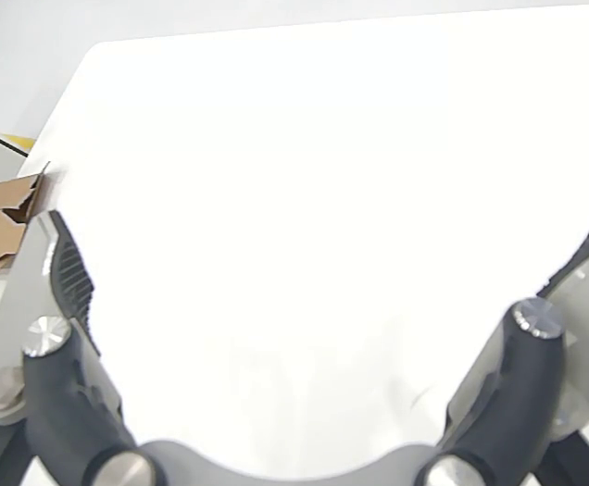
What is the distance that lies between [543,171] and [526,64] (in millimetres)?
91

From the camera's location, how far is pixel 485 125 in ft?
1.03

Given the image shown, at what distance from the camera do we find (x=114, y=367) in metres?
0.43

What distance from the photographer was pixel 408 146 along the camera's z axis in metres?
0.34

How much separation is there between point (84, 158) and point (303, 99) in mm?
334

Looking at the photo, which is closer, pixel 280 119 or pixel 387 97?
pixel 387 97

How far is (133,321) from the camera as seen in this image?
43.8 cm

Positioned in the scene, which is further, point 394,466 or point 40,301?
point 40,301

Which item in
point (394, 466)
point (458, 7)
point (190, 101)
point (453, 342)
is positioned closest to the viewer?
point (394, 466)

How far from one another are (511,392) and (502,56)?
1.075 feet

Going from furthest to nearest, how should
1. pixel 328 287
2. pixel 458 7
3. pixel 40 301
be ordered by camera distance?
1. pixel 458 7
2. pixel 328 287
3. pixel 40 301

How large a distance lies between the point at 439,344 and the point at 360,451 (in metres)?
0.08

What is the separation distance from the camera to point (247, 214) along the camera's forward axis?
40.8cm

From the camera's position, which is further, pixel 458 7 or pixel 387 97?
pixel 458 7

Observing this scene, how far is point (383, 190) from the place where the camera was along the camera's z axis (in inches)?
13.47

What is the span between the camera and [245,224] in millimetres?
405

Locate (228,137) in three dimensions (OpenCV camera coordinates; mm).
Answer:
(-74, -111, 454)

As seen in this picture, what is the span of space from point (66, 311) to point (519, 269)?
26.1 centimetres

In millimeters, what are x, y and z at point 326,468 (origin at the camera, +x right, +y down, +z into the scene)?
(19, 146, 302)

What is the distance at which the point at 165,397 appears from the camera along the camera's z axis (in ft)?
1.28

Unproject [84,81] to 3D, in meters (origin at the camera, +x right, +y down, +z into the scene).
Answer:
(-0.334, -0.251, 0.663)

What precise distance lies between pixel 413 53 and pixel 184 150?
0.26m

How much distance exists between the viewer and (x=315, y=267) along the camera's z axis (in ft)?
1.16
